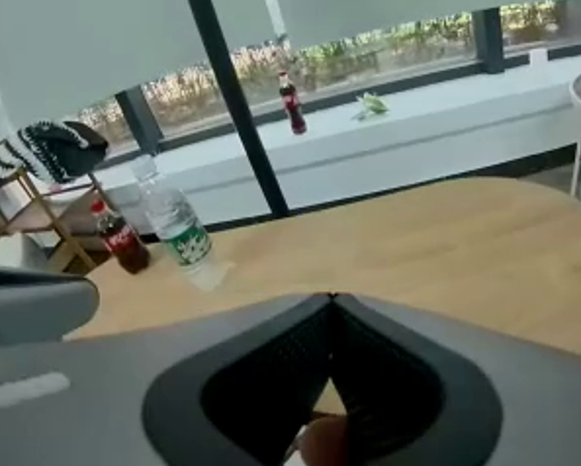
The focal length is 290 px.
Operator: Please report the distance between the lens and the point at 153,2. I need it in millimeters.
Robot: 874 mm.
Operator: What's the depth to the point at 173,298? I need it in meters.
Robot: 0.494 m.
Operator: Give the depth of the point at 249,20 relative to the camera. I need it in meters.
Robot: 0.885 m.
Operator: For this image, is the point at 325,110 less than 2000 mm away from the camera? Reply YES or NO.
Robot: YES.
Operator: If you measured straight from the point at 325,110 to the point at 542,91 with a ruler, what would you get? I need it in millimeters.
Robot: 853 mm.
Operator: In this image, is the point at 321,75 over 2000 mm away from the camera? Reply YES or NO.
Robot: NO.
